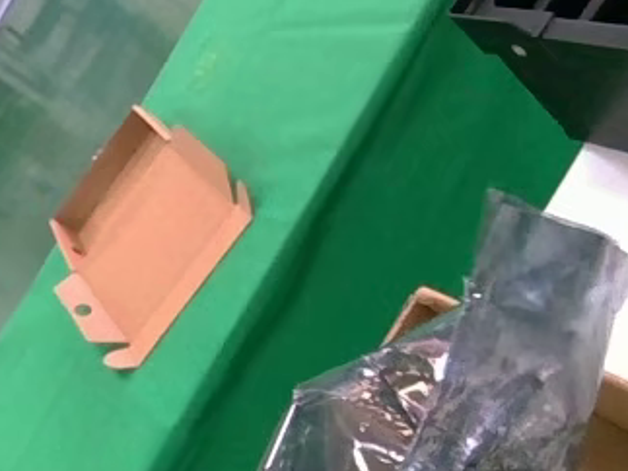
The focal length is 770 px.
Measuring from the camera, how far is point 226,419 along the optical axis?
0.857 meters

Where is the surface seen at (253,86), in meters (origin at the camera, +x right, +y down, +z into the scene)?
(-0.086, -0.206, 1.074)

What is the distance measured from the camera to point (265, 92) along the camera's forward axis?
3.431ft

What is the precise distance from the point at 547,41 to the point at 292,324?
474 mm

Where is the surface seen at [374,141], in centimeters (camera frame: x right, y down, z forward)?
(6.5, -10.6, 88.8)

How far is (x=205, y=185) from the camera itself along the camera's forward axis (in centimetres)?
100.5

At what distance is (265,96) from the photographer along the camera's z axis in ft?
3.413

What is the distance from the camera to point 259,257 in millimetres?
876

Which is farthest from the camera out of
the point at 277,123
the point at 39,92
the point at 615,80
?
the point at 39,92

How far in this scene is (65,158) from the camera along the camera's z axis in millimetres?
4091

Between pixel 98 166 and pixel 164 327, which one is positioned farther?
pixel 98 166

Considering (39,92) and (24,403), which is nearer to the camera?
(24,403)

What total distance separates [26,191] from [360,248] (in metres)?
3.764

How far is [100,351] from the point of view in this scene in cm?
101.8

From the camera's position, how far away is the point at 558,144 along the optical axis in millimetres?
1010

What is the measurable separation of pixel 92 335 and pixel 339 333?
1.079 ft

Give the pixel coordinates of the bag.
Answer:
(450, 419)

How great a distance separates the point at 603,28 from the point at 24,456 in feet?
2.996
